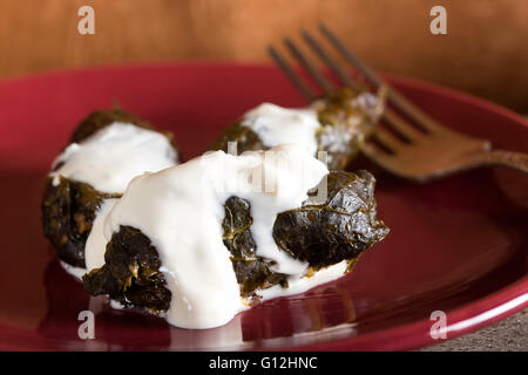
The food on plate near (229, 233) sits 28.2 centimeters from the camera.
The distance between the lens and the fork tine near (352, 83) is 39.0 centimeters.
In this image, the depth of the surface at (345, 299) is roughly 29.7 centimeters.
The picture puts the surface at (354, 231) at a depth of 29.0 centimeters.
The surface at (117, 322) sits 28.5 centimeters from the camera.
